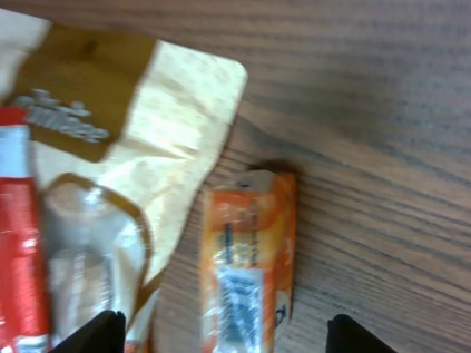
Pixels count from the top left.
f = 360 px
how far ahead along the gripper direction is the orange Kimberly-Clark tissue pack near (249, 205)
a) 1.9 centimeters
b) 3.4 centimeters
b
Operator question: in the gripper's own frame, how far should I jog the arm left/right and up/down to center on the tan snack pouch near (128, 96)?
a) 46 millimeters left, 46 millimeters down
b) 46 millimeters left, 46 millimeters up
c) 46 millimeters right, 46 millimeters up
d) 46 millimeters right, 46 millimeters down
b
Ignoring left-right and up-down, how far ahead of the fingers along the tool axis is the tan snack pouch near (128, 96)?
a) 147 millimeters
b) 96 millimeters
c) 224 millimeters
b
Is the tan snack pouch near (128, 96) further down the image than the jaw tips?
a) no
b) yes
a
